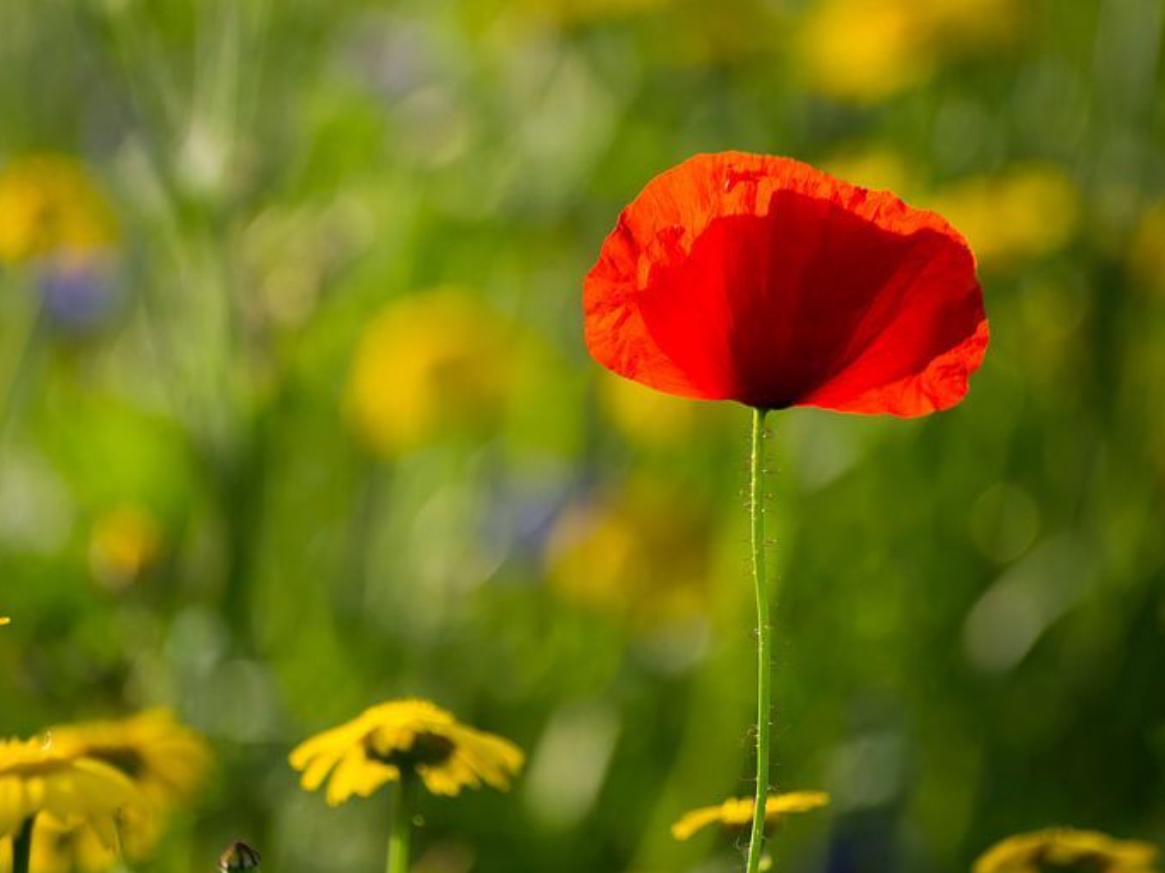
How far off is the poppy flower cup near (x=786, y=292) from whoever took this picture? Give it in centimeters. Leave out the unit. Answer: 50.5
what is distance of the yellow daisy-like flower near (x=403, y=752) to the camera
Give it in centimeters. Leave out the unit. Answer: 53.9
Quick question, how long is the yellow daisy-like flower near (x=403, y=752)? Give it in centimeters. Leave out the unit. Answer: 4.2
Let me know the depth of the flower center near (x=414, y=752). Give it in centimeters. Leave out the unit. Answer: 54.0
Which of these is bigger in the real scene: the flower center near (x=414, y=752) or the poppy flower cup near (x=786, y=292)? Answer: poppy flower cup
